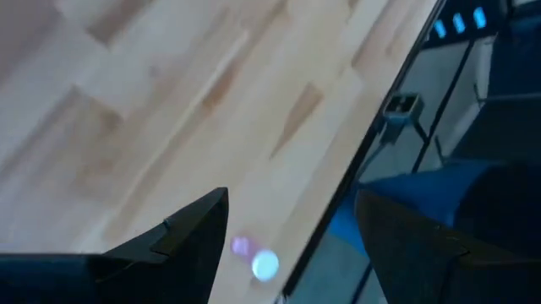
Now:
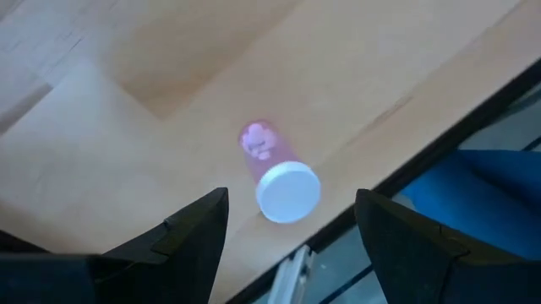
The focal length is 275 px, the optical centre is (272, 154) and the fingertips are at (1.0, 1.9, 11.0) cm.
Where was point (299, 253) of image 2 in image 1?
[279, 301]
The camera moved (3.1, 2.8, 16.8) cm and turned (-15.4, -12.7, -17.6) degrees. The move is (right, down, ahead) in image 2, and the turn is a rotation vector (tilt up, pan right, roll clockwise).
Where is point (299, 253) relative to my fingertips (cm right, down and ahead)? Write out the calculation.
Match in image 1: (279, 301)
Lens distortion: small, but the shift is too small to rely on once the turn is undone
Estimated depth ≈ 22.6 cm
Right of the camera = (x - centre x) × depth / focal length = (299 - 272) × 22.6 / 275 = 2.2 cm
Down from the camera = (y - centre y) × depth / focal length = (253 - 154) × 22.6 / 275 = 8.1 cm
From the fingertips = (right, down, depth) - fingertips = (2.2, 8.1, 22.6) - (1.0, 1.9, 11.0) = (1.2, 6.2, 11.6) cm
Is that point where the fingertips would close? no
